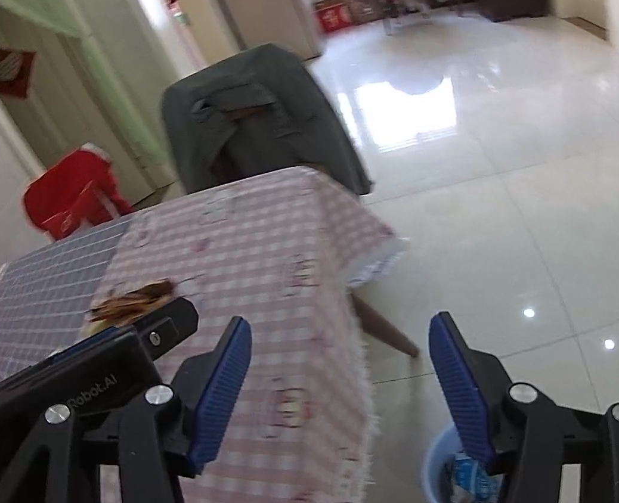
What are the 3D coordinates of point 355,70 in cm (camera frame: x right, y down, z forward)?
(35.9, -147.0, 270.8)

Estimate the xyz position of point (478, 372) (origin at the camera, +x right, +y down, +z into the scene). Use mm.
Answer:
(42, 31, 83)

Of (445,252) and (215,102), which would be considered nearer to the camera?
(215,102)

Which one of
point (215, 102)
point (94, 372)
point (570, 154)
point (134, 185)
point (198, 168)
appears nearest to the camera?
point (94, 372)

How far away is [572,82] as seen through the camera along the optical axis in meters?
1.605

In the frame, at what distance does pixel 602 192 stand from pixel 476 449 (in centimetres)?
150.3

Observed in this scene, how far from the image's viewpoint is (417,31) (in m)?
2.940

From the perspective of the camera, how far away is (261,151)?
1.155m

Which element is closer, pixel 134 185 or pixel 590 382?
pixel 590 382

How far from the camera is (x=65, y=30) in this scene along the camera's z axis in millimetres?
1476

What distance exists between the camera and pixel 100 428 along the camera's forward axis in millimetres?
71

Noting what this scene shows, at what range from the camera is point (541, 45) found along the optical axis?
80.32 inches

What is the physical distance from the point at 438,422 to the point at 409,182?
3.357 ft

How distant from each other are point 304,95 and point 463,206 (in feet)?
2.484

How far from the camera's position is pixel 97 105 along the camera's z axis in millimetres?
1992

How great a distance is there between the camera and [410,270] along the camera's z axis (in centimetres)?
121.9

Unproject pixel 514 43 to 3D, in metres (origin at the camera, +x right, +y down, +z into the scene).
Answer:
(1.565, -1.594, 2.172)

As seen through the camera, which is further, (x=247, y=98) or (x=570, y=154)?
(x=570, y=154)

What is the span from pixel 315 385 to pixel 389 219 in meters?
1.198

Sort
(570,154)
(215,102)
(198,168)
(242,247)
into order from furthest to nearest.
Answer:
(570,154) > (198,168) > (215,102) > (242,247)

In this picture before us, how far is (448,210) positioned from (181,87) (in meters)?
1.050

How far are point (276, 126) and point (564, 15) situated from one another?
3329 millimetres

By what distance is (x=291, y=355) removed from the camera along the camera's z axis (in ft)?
1.048
